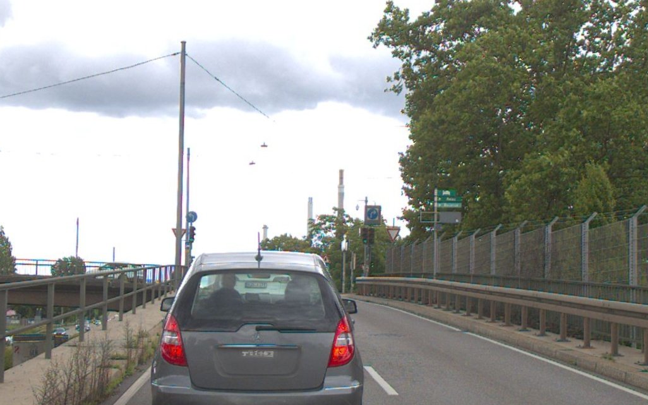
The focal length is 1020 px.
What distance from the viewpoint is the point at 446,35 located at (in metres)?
40.8

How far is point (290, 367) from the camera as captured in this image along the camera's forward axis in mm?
7847

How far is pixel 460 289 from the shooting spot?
27.1 metres

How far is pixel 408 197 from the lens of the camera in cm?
4420

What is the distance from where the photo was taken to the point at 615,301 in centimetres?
1784

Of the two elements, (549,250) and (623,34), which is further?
(623,34)

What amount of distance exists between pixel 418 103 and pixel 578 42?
722 cm

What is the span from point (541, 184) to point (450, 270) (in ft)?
13.0

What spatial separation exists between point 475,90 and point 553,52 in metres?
7.30

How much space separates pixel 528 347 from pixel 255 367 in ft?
37.4

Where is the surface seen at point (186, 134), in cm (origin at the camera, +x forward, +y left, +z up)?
(5133, 695, 326)

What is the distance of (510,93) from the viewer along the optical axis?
114 ft

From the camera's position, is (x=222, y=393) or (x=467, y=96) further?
(x=467, y=96)

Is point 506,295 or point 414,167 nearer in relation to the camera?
point 506,295

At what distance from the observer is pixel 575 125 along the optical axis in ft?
108

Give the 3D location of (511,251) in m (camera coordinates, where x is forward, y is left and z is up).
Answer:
(25.63, -4.68, -1.17)

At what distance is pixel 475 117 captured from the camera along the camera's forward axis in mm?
35987

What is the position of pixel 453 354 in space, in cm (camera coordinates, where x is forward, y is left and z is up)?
(1656, -211, -236)

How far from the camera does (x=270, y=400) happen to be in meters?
7.74

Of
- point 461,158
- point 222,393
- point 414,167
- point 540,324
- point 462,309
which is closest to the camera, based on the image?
point 222,393

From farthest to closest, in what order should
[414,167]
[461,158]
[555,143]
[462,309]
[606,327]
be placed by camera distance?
[414,167]
[461,158]
[555,143]
[462,309]
[606,327]

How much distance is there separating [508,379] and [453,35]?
28062mm

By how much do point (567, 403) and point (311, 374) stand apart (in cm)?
440
